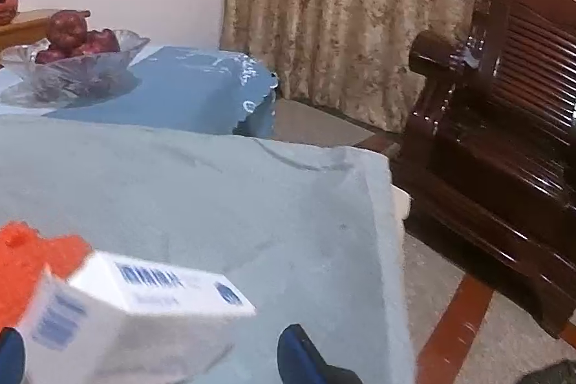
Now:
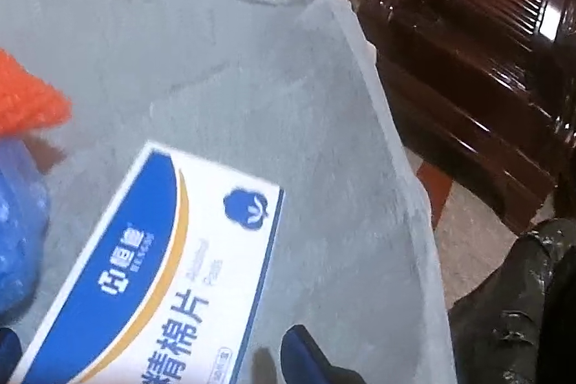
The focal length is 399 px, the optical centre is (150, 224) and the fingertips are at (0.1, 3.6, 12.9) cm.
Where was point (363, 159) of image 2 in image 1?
[366, 342]
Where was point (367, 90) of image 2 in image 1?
[381, 272]
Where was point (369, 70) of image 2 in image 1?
[388, 248]
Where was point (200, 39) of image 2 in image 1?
[251, 210]
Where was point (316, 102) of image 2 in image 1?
[339, 282]
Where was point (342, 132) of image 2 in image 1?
[355, 314]
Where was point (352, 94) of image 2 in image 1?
[368, 275]
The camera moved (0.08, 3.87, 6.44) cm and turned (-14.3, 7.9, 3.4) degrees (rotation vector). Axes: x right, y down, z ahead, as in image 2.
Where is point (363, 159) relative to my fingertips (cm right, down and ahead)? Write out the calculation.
In image 1: (366, 342)
Lens distortion: too large to triangulate
Depth ~ 17.0 cm
Right of the camera ~ 10.2 cm
Down from the camera ~ -3.1 cm
From the fingertips = (right, down, depth) - fingertips = (10.2, -3.1, 17.0) - (0.1, 3.6, 12.9) = (10.1, -6.7, 4.1) cm
Would the fingertips close on that exact spot? no
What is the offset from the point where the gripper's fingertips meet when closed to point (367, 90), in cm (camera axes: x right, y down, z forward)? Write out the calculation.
In image 1: (381, 272)
Lens distortion: too large to triangulate
Depth ~ 19.4 cm
Right of the camera ~ 12.4 cm
Down from the camera ~ -7.7 cm
From the fingertips = (right, down, depth) - fingertips = (12.4, -7.7, 19.4) - (0.1, 3.6, 12.9) = (12.3, -11.3, 6.5) cm
Would the fingertips close on that exact spot? no
